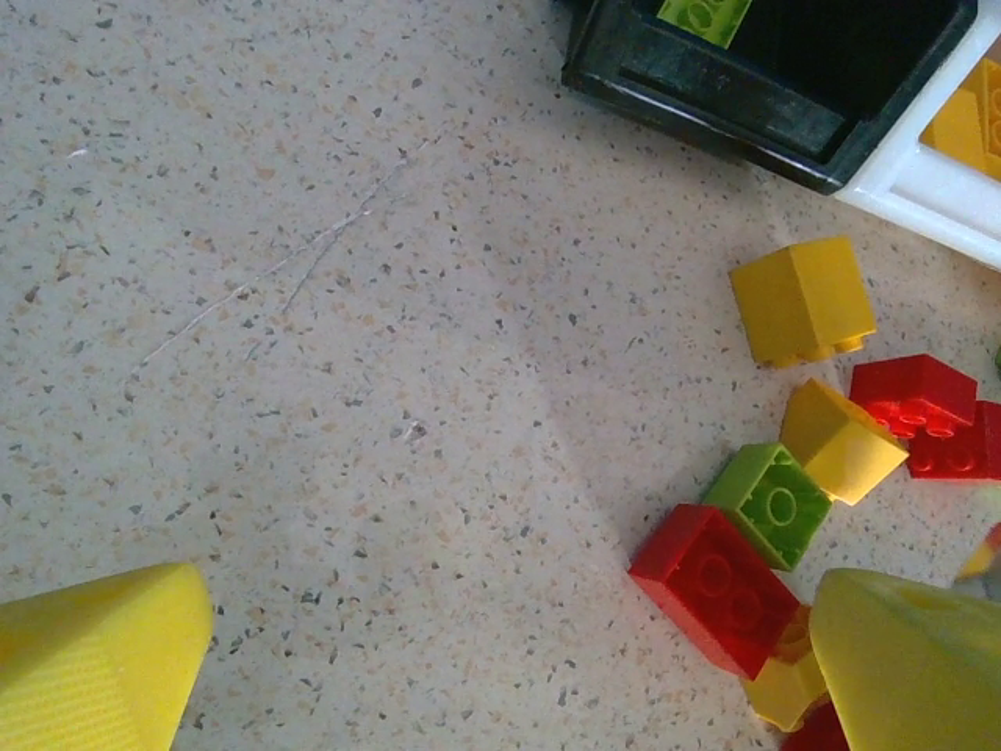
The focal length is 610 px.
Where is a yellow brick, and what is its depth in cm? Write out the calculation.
Position in the image: (832, 437)
Edges: (805, 470), (864, 411)
Size in pixels = √((864 - 805)² + (470 - 411)²) = 83 px
Physical size ≈ 3.2 cm
Distance from the camera = focal length × physical size / size in pixels = 610 × 3.2 / 83 = 23.5 cm
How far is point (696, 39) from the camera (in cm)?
19.8
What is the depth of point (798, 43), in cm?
25.7
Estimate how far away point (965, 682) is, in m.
0.064
